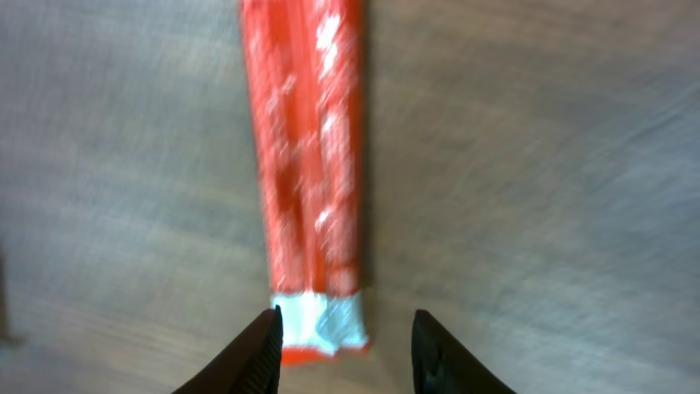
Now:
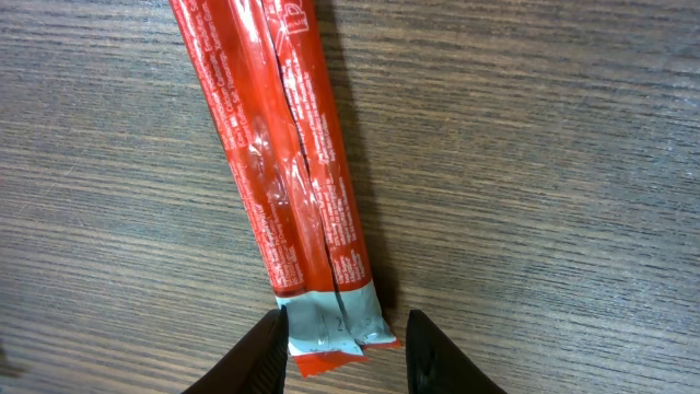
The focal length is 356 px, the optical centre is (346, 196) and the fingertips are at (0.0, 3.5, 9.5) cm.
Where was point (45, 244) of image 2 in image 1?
[57, 223]
